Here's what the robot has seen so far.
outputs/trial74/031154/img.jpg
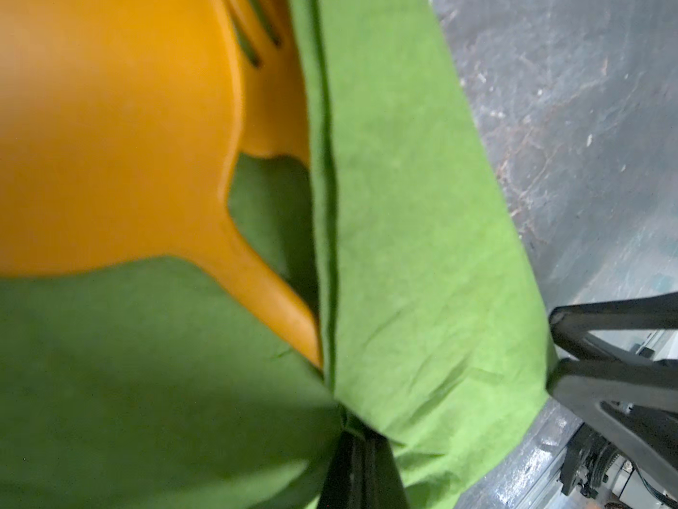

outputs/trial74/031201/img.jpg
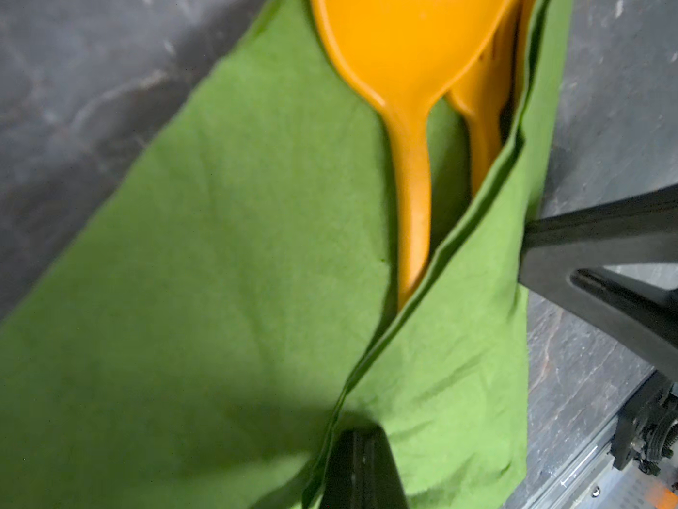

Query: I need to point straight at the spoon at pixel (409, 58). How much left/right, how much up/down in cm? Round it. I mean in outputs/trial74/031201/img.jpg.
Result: 1 centimeter right and 9 centimeters up, roughly.
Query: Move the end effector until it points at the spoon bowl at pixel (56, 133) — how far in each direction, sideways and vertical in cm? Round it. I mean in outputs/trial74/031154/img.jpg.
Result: Slide 4 centimeters left and 8 centimeters up.
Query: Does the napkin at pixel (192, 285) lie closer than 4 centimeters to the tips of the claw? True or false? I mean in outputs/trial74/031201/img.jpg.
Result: False
